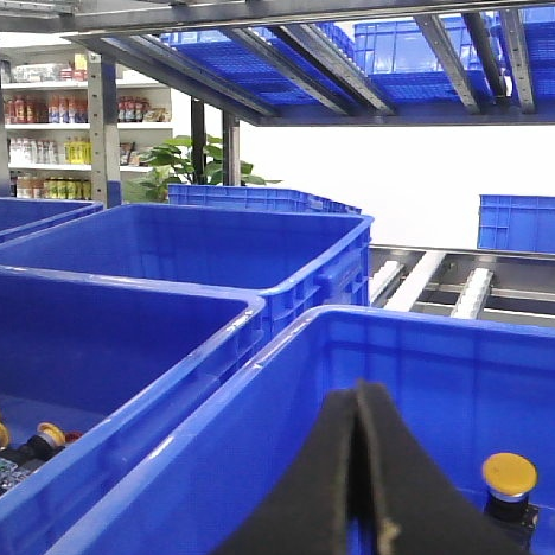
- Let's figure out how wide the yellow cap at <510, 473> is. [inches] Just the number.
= 1.5
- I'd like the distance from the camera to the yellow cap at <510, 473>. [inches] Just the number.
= 16.6
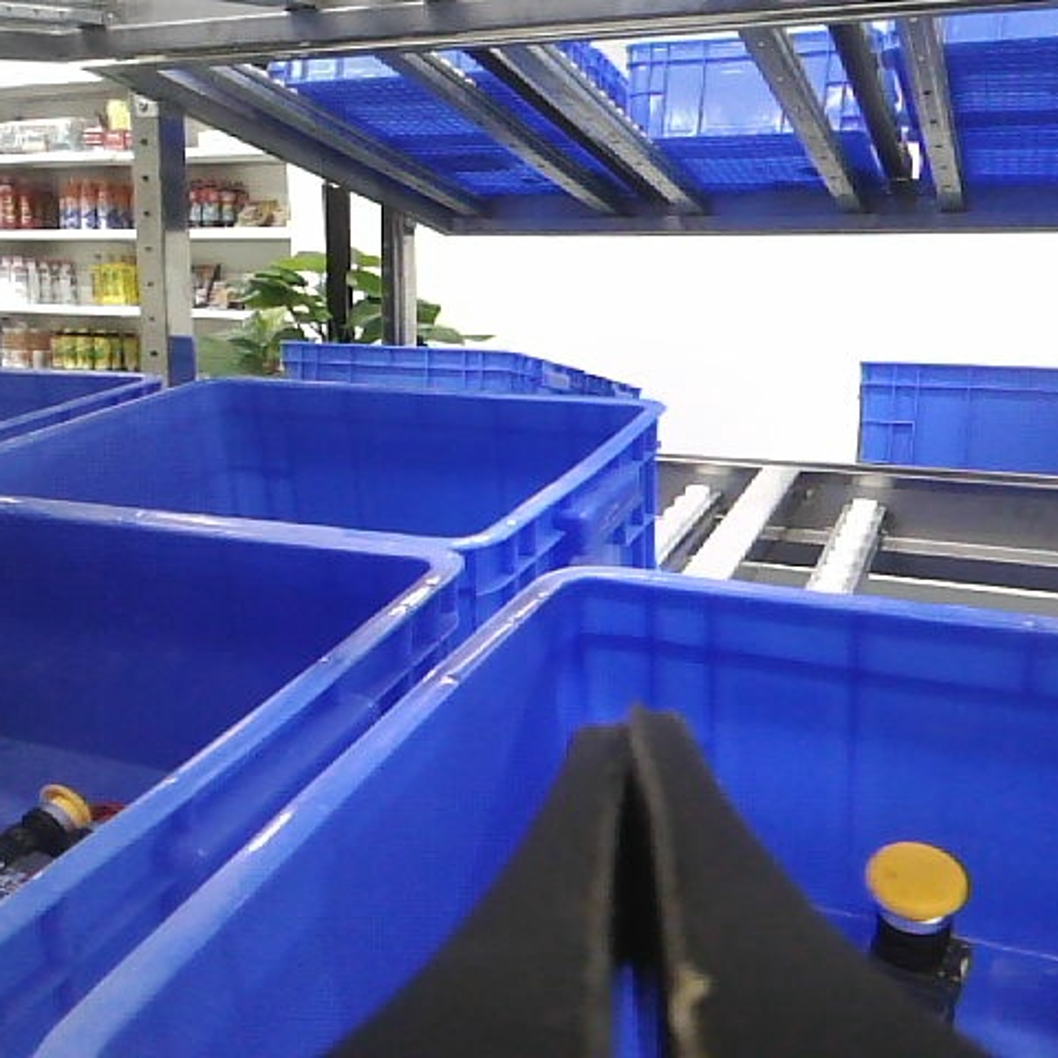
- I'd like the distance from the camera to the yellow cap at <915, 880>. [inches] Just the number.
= 16.6
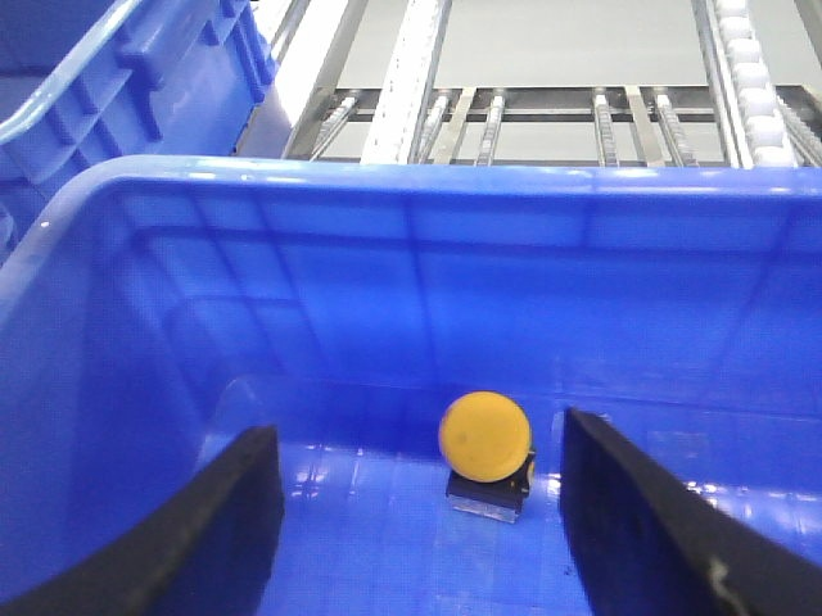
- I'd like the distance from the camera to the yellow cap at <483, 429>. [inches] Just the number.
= 10.5
